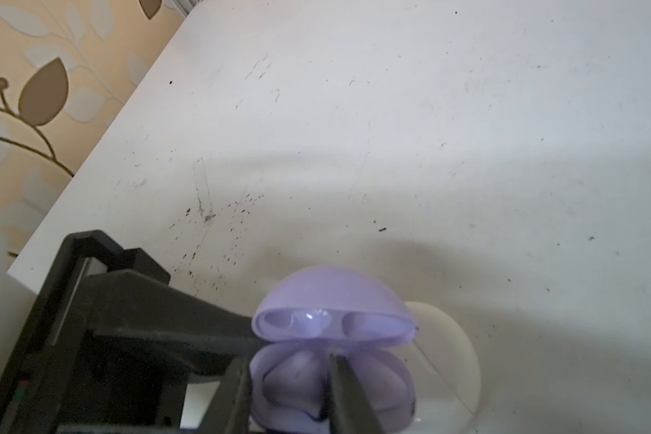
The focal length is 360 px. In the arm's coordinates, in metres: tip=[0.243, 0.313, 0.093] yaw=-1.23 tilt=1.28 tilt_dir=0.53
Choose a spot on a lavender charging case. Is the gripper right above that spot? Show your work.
Lavender charging case: pixel (378, 390)
Where the gripper would land: (306, 392)
Gap right in the image ≈ 0.017 m
Gap up in the image ≈ 0.001 m
Image right, in the arm's axes = (cos(yaw), sin(yaw)) = (cos(-1.23), sin(-1.23)) = (0.334, -0.942)
Image up, in the arm's axes = (-sin(yaw), cos(yaw)) = (0.942, 0.334)
Move = gap right × image right + gap up × image up = 0.017 × (0.334, -0.942) + 0.001 × (0.942, 0.334) = (0.007, -0.016) m
Target = tip + move = (0.243, 0.313) + (0.007, -0.016) = (0.250, 0.297) m
Length of the move = √(0.007² + (-0.016)²) = 0.017 m
Lined up (within 0.02 m)? 0.017 < 0.02, so yes
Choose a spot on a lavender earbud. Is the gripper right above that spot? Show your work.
Lavender earbud: pixel (291, 376)
Where the gripper would land: (306, 392)
Gap right in the image ≈ -0.004 m
Gap up in the image ≈ 0.004 m
Image right, in the arm's axes = (cos(yaw), sin(yaw)) = (cos(-1.23), sin(-1.23)) = (0.334, -0.942)
Image up, in the arm's axes = (-sin(yaw), cos(yaw)) = (0.942, 0.334)
Move = gap right × image right + gap up × image up = -0.004 × (0.334, -0.942) + 0.004 × (0.942, 0.334) = (0.002, 0.005) m
Target = tip + move = (0.243, 0.313) + (0.002, 0.005) = (0.245, 0.318) m
Length of the move = √(0.002² + 0.005²) = 0.005 m
Lined up (within 0.02 m)? 0.005 < 0.02, so yes
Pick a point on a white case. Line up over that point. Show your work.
White case: pixel (450, 363)
Where the gripper would land: (306, 392)
Gap right in the image ≈ 0.029 m
Gap up in the image ≈ 0.024 m
Image right, in the arm's axes = (cos(yaw), sin(yaw)) = (cos(-1.23), sin(-1.23)) = (0.334, -0.942)
Image up, in the arm's axes = (-sin(yaw), cos(yaw)) = (0.942, 0.334)
Move = gap right × image right + gap up × image up = 0.029 × (0.334, -0.942) + 0.024 × (0.942, 0.334) = (0.032, -0.019) m
Target = tip + move = (0.243, 0.313) + (0.032, -0.019) = (0.275, 0.294) m
Length of the move = √(0.032² + (-0.019)²) = 0.037 m
Lined up before moving (within 0.02 m)? 0.037 ≥ 0.02, so no
